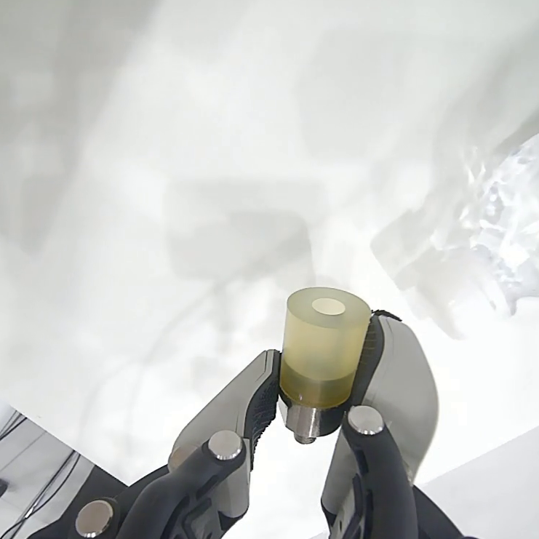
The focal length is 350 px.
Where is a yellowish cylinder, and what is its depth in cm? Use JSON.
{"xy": [327, 321], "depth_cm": 10.0}
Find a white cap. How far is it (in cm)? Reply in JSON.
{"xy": [460, 292], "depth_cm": 12.7}
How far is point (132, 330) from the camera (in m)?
0.18
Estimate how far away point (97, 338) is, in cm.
18.2
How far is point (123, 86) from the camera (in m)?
0.13
